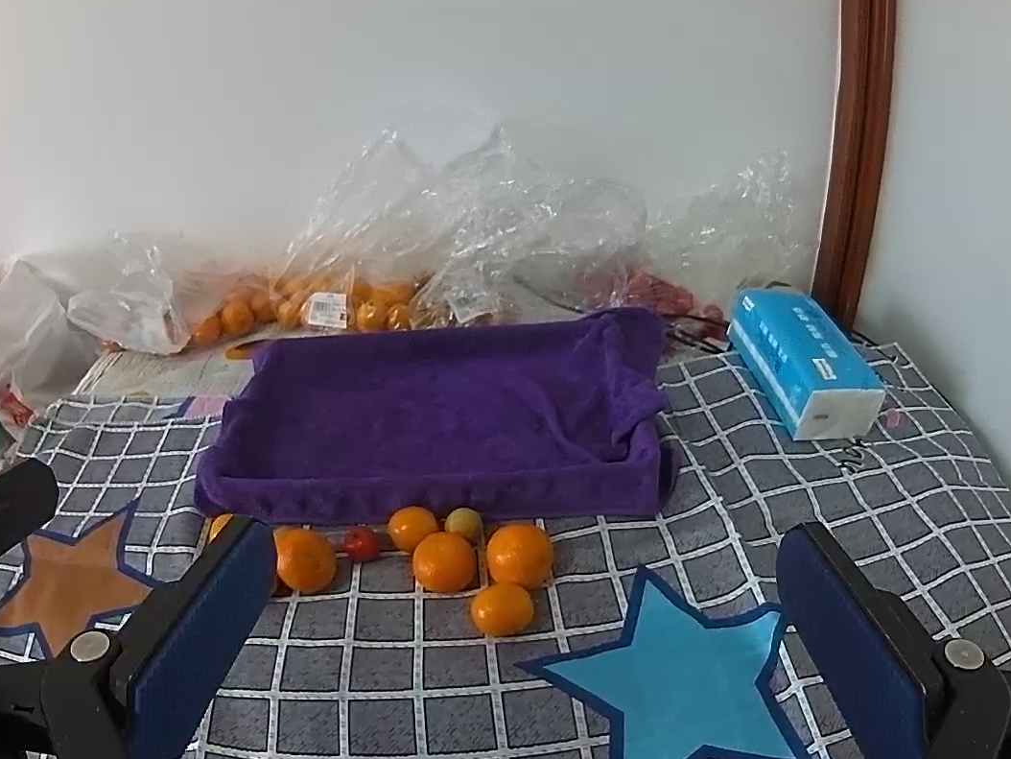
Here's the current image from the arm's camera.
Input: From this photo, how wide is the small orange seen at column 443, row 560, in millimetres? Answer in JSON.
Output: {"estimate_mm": 40}
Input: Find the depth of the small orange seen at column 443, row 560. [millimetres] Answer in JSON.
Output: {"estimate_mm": 346}
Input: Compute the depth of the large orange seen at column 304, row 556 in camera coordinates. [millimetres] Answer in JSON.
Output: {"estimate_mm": 339}
